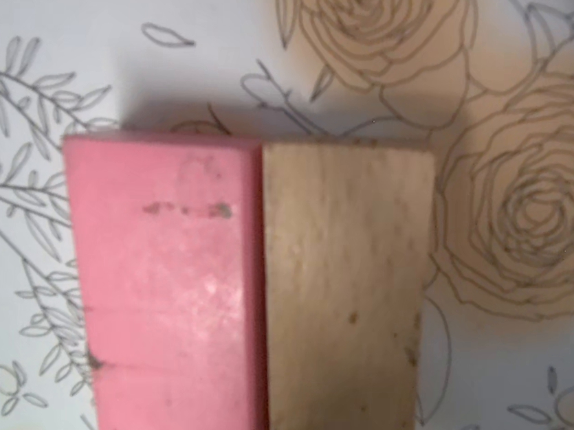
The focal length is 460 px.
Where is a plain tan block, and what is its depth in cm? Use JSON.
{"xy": [347, 197], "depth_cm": 6.6}
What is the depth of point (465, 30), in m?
0.073
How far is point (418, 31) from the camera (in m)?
0.074
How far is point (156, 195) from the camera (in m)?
0.068
